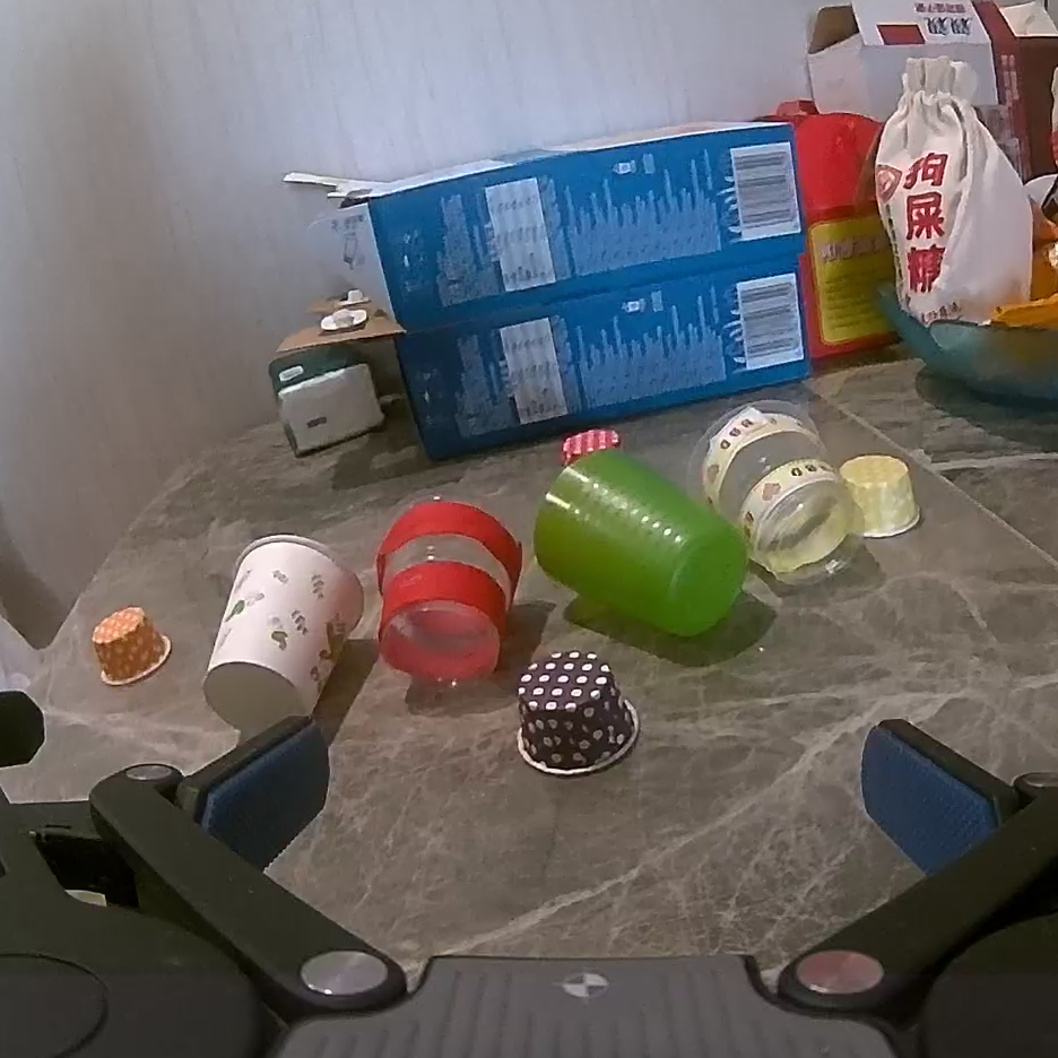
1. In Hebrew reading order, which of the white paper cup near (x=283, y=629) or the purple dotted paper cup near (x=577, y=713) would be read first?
The purple dotted paper cup
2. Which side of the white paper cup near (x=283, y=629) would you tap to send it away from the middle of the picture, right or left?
Right
